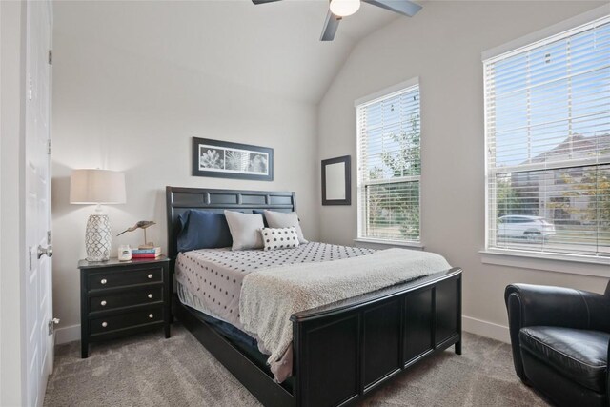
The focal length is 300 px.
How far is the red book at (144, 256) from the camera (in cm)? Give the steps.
Endpoints: (131, 255), (160, 255)
Actual size ~ 26.9 cm
Apparent size = 160 - 131 = 29 px
Depth = focal length * actual size / apparent size = 300 * 26.9 / 29 = 278.3 cm
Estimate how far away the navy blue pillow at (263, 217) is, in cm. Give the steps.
Endpoints: (253, 209), (268, 226)
Actual size ~ 29.1 cm
Apparent size = sqrt((268 - 253)**2 + (226 - 209)**2) = 23 px
Depth = focal length * actual size / apparent size = 300 * 29.1 / 23 = 379.6 cm
